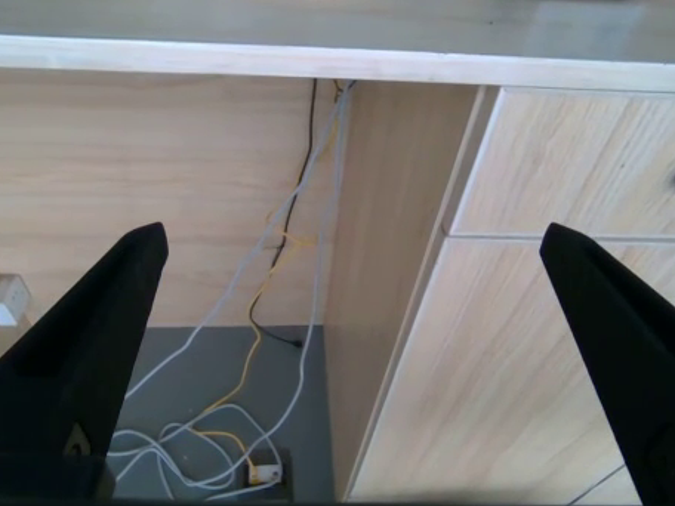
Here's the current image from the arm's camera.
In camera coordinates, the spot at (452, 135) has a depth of 37 centimeters.
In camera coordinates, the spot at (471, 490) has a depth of 82 centimeters.
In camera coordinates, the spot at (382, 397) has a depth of 58 centimeters.
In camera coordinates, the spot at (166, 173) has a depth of 89 centimeters.
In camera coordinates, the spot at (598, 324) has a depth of 11 centimeters.
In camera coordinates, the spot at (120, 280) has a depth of 10 centimeters.
